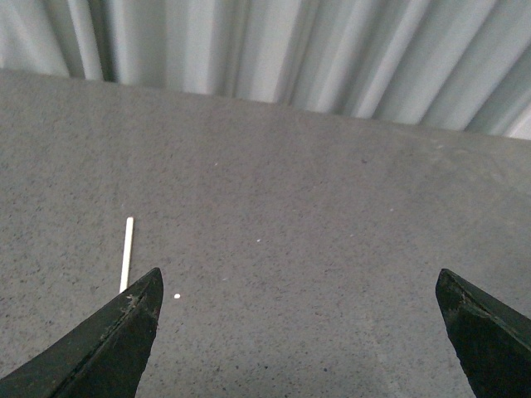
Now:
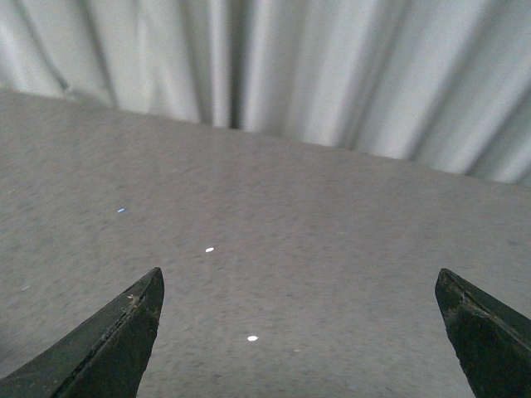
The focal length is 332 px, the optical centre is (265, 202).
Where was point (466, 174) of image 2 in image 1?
[332, 112]
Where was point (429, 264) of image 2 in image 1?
[298, 180]
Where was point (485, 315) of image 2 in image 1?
on the gripper
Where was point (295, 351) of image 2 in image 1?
[177, 260]
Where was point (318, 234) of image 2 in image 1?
[197, 166]
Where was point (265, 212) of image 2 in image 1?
[145, 152]
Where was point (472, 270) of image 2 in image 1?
[333, 182]
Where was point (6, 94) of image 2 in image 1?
out of view
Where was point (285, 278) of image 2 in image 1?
[166, 204]
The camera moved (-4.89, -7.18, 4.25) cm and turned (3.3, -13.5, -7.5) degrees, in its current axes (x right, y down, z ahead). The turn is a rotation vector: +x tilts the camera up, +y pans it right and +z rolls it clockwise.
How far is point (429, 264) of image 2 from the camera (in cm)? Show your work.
Match in image 1: (298, 180)
Lens distortion: small
Corrected for the turn = (298, 180) rotated by (-3.3, 13.5, 7.5) degrees = (382, 209)
Shift in y = 209 − 264 = -55 px
Pixels from centre = 209 − 202 = 7 px
Depth = (focal length × move down − pixels from centre × move ahead) ÷ shift = (332 × (-7.18) − 7 × 4.25) ÷ (-55) = (-2383.76 − 29.75) ÷ (-55) = -2413.51 ÷ (-55) = 43.9 cm
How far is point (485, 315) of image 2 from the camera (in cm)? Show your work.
Match in image 1: it moves with the camera, so can't triangulate
Depth ≈ 7.8 cm
